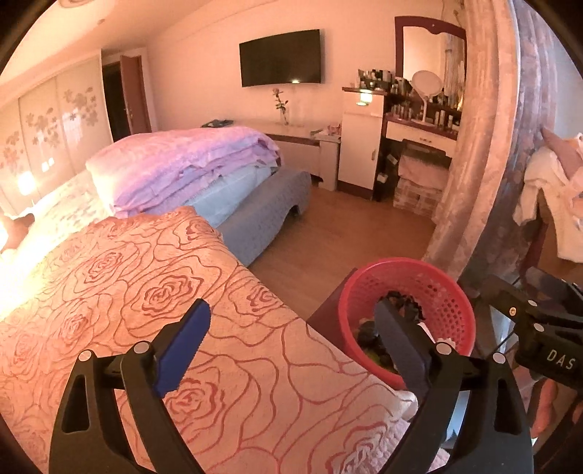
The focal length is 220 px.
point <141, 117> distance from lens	2.9 metres.
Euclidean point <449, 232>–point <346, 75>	1.5 metres.
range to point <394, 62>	1.1 metres.
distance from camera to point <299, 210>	1.3 metres.
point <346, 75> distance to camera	1.4 metres.
